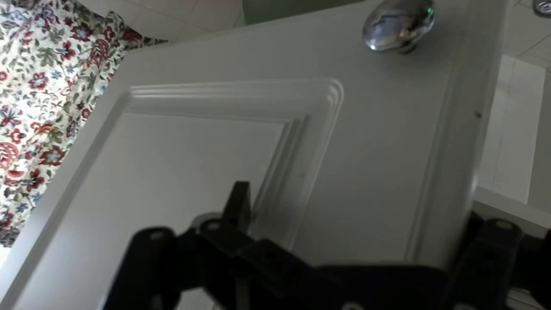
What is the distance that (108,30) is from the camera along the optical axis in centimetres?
63.7

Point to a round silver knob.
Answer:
(398,23)

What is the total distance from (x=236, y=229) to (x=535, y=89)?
95.4cm

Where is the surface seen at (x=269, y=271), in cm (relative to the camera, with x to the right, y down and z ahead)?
(-0.2, 3.1, 8.4)

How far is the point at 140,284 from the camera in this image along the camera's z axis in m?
0.085

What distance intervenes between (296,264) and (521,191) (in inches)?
32.28

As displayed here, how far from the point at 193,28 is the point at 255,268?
772 mm

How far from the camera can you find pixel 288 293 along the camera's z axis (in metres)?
0.078

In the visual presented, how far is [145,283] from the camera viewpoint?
3.36 inches

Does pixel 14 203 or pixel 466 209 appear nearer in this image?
pixel 466 209

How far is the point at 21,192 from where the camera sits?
23.49 inches

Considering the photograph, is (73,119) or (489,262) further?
(73,119)

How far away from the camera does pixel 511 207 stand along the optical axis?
408mm

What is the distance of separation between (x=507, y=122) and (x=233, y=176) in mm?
805

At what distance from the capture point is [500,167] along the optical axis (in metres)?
0.715

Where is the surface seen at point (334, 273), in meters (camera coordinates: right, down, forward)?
(0.016, 0.033, 0.088)

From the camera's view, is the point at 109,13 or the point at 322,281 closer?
the point at 322,281

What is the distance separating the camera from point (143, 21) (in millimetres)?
753
